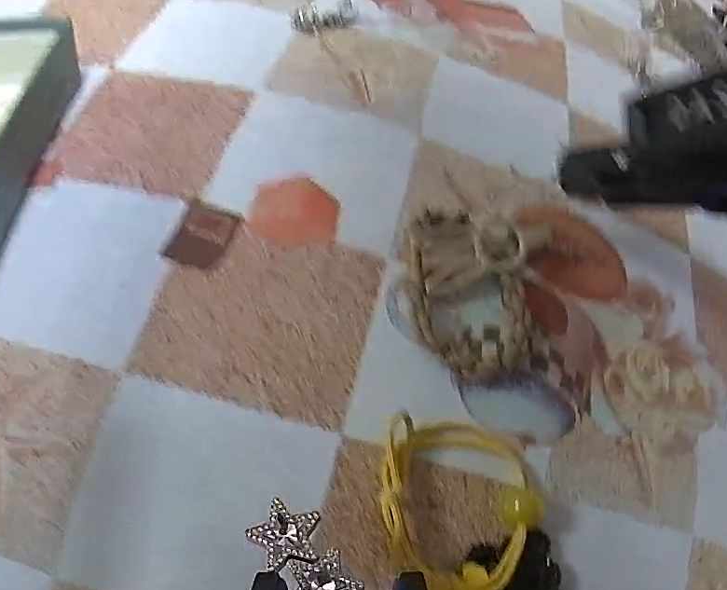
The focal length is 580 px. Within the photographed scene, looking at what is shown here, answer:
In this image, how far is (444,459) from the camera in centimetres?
16.4

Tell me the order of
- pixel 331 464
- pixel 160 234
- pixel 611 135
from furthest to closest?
pixel 611 135 > pixel 160 234 > pixel 331 464

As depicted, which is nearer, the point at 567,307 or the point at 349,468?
the point at 349,468

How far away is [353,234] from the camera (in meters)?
0.20

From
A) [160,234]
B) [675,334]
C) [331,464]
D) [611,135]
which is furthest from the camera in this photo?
[611,135]

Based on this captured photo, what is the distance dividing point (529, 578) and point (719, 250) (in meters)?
0.19

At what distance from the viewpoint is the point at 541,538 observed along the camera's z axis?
0.15 metres

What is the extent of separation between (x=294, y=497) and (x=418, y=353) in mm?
60

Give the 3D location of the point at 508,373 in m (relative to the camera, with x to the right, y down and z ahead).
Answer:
(0.048, 0.024, 0.183)

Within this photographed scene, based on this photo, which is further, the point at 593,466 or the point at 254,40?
the point at 254,40

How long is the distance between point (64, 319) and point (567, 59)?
0.915ft

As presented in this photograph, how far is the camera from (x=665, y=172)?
15.1 cm

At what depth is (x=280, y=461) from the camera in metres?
0.15

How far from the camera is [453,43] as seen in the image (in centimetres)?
27.1

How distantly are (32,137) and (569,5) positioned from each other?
12.58 inches

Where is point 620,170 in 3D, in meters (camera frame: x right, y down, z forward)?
(0.080, -0.044, 0.168)

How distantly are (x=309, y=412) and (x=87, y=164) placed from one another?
4.90 inches

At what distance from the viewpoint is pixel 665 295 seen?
0.722 ft

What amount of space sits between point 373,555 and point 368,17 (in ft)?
0.81

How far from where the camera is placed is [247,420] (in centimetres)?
15.8

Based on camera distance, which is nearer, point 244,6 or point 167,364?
point 167,364

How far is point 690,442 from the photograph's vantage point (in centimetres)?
18.8

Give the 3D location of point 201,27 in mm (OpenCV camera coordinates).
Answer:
(-72, -130, 243)
